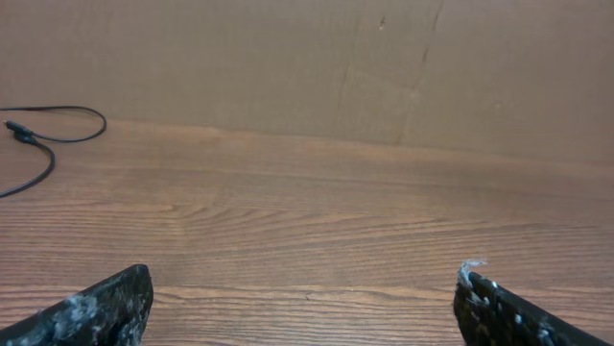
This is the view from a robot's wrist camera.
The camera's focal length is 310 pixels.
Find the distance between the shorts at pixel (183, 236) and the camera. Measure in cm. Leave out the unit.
not visible
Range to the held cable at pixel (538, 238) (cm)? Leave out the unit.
no held cable visible
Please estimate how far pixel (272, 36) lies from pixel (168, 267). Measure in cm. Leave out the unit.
41.1
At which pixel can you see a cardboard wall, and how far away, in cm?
(385, 66), 58.5 centimetres
